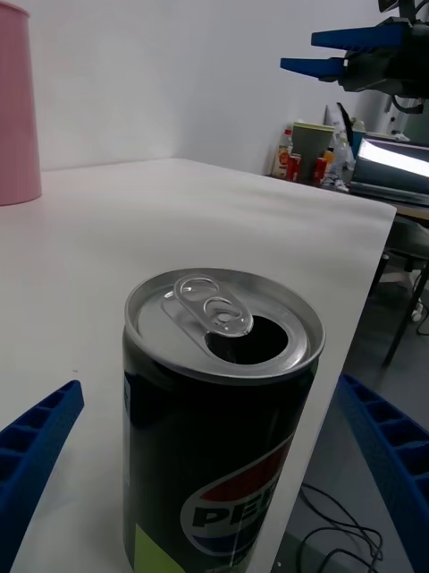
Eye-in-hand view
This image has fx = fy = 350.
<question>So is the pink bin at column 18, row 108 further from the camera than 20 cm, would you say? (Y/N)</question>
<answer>Y</answer>
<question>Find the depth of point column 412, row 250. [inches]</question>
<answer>77.7 in</answer>
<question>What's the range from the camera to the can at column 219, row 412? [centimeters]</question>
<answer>7.5 cm</answer>
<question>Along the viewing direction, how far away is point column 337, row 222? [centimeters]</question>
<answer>59.1 cm</answer>
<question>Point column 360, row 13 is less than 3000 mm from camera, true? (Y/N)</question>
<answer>Y</answer>
